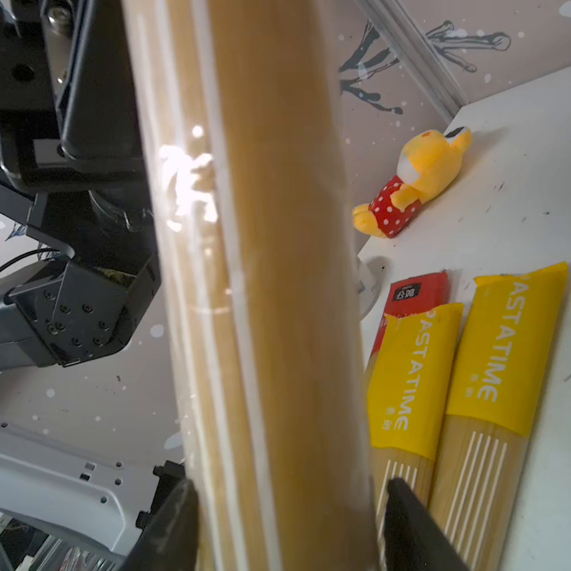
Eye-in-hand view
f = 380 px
(1) Guess how far the top yellow packet @ x=507, y=336 is from the lens.
Solution: ~33.2 cm
(2) Okay, and how long is the top yellow packet @ x=507, y=336?
Solution: ~13.6 cm
